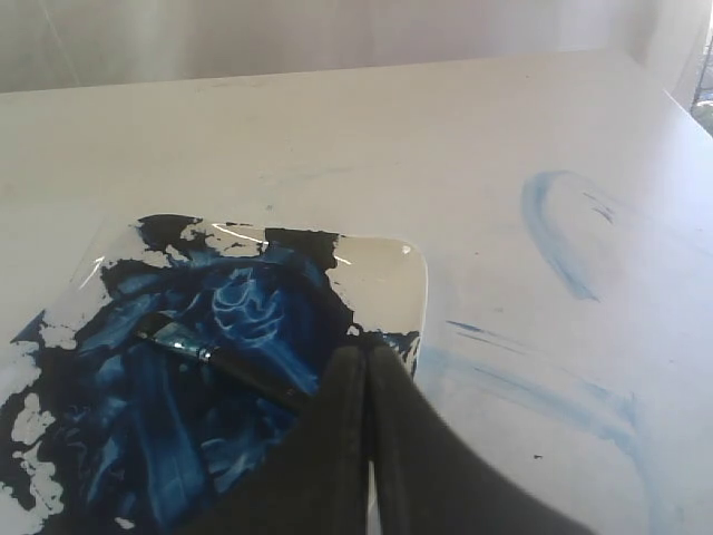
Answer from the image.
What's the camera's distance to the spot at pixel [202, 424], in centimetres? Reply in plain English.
Depth: 29.2cm.

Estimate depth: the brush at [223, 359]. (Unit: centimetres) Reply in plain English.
Approximately 31.3cm.

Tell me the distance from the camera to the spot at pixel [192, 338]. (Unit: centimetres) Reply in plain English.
32.7cm.

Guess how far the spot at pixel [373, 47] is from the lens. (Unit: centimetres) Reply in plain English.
Somewhere near 76.3cm.

